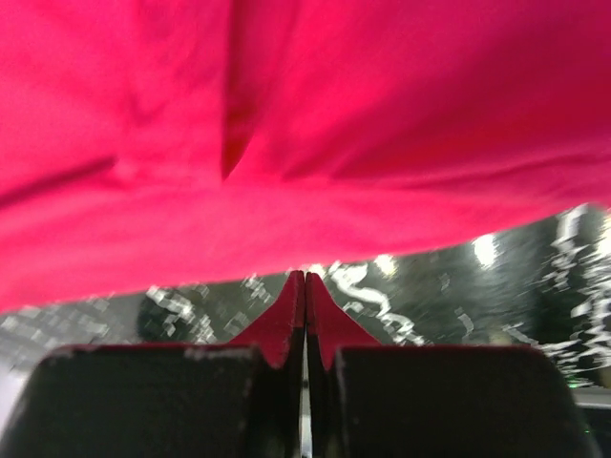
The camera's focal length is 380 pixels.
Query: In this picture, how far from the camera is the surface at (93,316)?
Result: About 390 millimeters.
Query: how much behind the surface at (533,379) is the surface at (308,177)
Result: Close to 120 millimeters.
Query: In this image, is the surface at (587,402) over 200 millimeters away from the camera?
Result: Yes
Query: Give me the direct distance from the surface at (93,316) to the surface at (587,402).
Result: Approximately 488 millimeters.
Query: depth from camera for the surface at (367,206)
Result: I'd say 163 millimeters.
